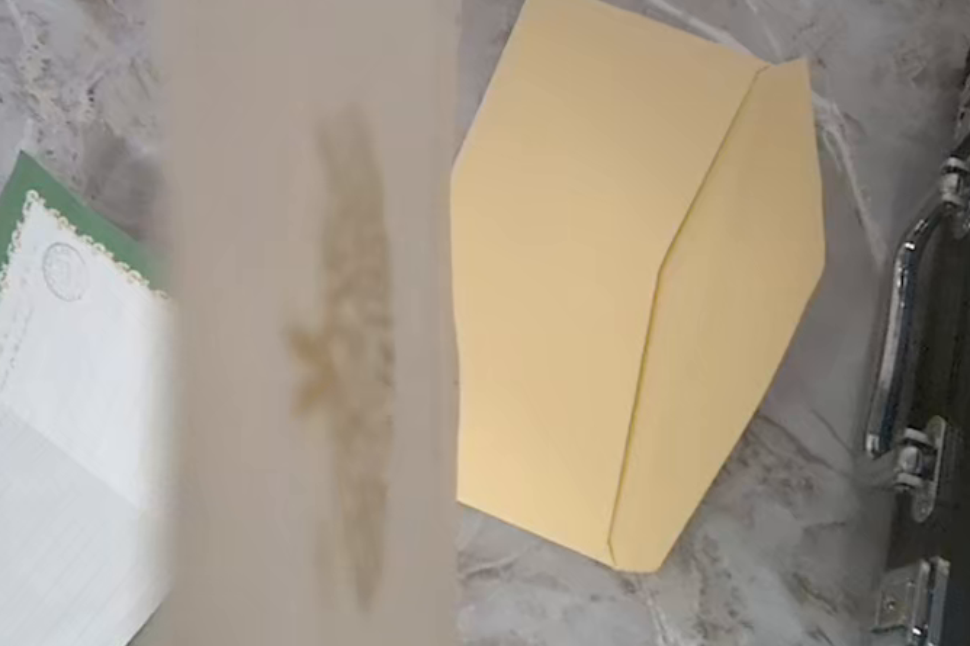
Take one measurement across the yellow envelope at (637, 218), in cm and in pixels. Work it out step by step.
True size ≈ 21.5 cm
Opposite edges: (514, 523), (709, 42)
Size in the image = √((709 - 514)² + (523 - 42)²) = 519 px
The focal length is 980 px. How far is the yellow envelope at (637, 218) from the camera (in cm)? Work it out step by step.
Depth = focal length · true size / size in the image = 980 · 21.5 / 519 = 40.6 cm
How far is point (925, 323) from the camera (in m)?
0.362
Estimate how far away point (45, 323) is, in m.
0.349
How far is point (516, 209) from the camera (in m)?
0.395
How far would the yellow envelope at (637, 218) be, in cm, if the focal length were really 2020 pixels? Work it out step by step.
Depth = focal length · true size / size in the image = 2020 · 21.5 / 519 = 83.7 cm
